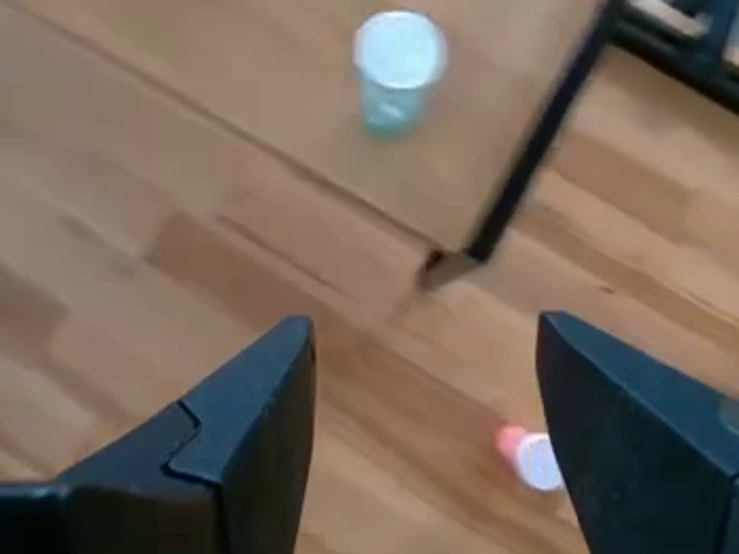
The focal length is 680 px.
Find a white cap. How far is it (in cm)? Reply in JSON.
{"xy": [397, 40], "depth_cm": 21.8}
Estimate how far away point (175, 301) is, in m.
0.405
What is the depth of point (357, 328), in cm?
40.9
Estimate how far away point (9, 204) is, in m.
0.409
